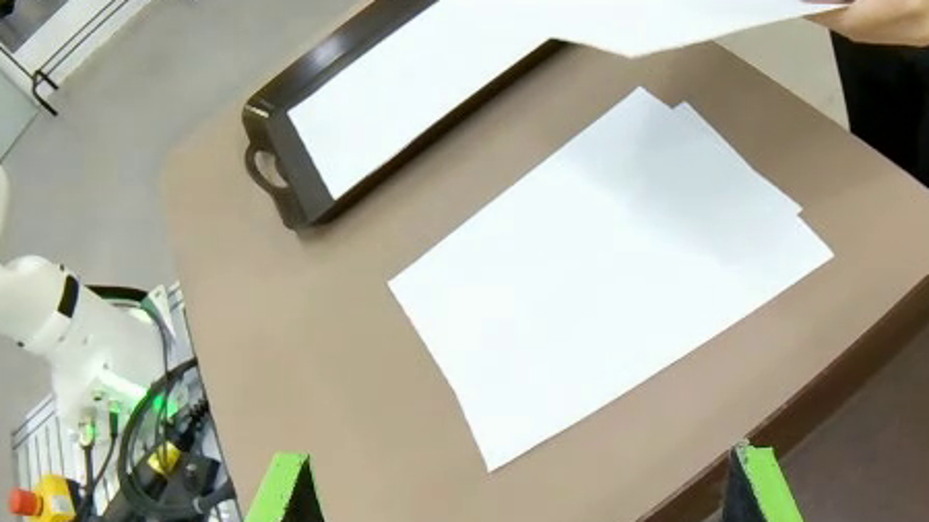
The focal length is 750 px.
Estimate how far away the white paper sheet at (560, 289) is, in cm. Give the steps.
Real size ~ 29.5 cm
Endpoints: (442, 369), (744, 167)
Size in pixels = sqrt((744 - 442)**2 + (369 - 167)**2) = 363 px
Depth = focal length * real size / size in pixels = 750 * 29.5 / 363 = 61.0 cm
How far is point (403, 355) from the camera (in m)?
0.620
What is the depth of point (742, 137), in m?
0.602
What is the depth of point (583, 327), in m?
0.565
